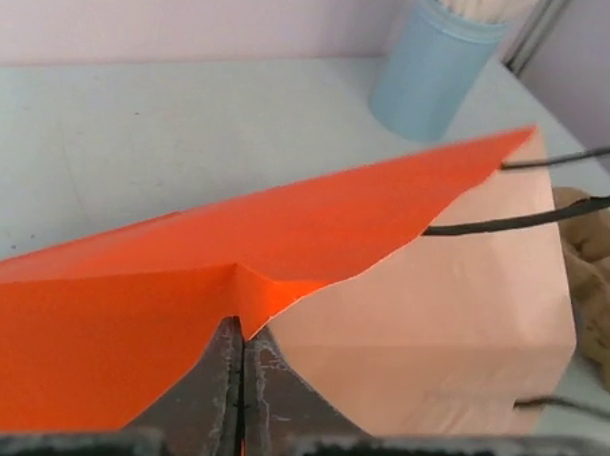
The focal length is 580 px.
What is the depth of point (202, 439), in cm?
7.5
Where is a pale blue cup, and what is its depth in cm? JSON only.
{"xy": [447, 45], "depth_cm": 61.4}
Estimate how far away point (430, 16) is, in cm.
60.7
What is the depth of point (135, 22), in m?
0.639
